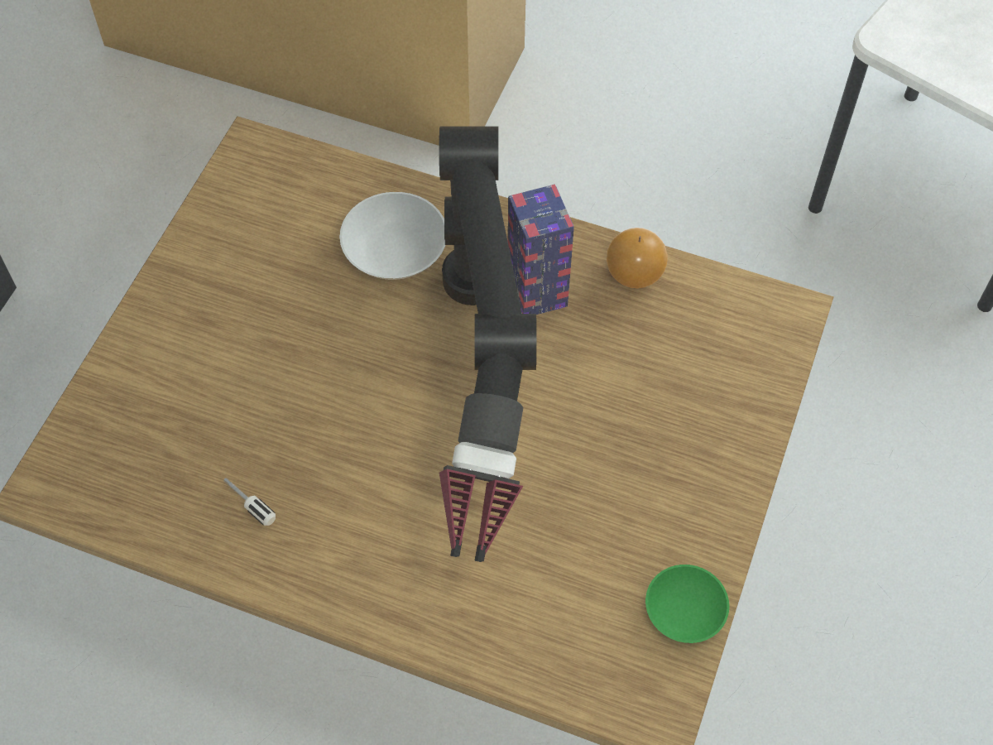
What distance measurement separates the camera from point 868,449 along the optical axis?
2.546m

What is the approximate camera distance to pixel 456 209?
1791 mm

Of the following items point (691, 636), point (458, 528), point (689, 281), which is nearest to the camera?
point (458, 528)

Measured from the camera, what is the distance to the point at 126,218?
2814 mm

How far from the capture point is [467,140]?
1.657m

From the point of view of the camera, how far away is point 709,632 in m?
1.699

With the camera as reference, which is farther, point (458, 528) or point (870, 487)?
point (870, 487)

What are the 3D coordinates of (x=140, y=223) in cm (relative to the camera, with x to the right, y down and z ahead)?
(-70.8, -29.5, 280.8)

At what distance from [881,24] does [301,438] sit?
4.291 feet

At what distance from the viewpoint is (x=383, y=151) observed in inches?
114.38

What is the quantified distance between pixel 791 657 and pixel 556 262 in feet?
2.903

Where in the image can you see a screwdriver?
(255, 507)

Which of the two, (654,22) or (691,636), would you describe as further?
(654,22)

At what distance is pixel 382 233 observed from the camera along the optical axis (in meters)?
2.019

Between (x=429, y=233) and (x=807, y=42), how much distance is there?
1408mm

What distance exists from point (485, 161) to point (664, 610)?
0.585 m

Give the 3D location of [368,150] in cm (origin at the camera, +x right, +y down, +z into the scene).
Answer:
(-26.3, -45.7, 290.7)

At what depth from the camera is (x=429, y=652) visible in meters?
1.699
